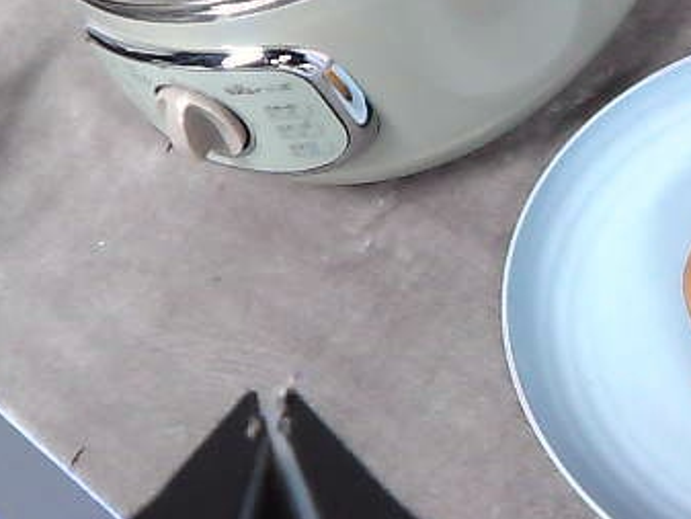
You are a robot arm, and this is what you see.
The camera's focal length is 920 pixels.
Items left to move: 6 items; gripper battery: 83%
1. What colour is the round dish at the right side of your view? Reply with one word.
Blue
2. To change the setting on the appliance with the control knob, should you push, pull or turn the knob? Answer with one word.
Turn
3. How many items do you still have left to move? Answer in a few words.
6 items
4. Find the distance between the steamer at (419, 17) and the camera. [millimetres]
304 mm
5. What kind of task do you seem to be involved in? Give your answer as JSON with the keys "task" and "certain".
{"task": "handling food or kitchenware near a cooking appliance", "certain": false}
